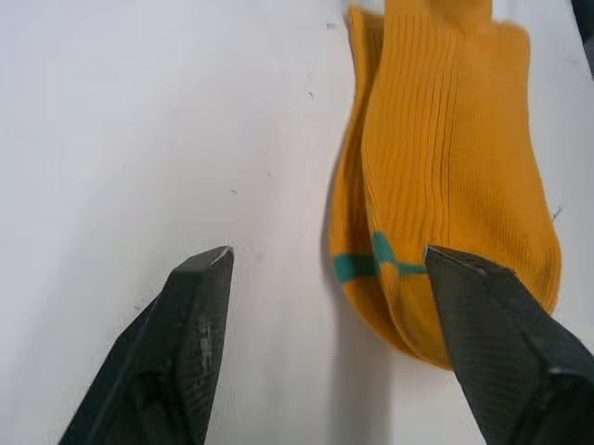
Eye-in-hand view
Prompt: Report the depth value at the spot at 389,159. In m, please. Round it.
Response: 0.15m

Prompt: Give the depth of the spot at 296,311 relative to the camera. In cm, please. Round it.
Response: 13cm

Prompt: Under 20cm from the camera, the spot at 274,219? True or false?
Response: true

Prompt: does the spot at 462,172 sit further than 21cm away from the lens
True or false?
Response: false

